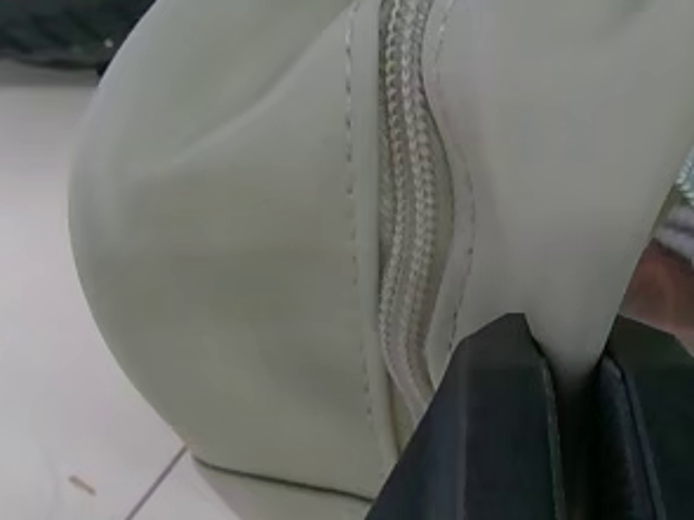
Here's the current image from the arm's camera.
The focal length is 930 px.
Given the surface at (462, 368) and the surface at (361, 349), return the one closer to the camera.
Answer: surface at (462, 368)
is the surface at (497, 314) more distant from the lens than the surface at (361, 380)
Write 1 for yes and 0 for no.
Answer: 0
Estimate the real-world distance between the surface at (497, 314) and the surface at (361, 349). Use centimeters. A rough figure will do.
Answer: 3
